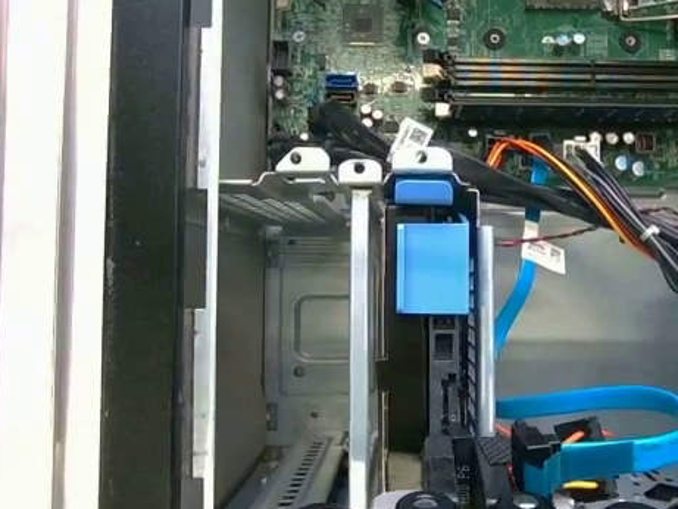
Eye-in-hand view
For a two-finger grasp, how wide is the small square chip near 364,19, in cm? 2.1 centimetres.
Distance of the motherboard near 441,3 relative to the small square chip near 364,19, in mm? 43 millimetres.
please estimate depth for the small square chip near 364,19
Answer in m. 0.313 metres.
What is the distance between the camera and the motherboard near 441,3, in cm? 30.6 centimetres.
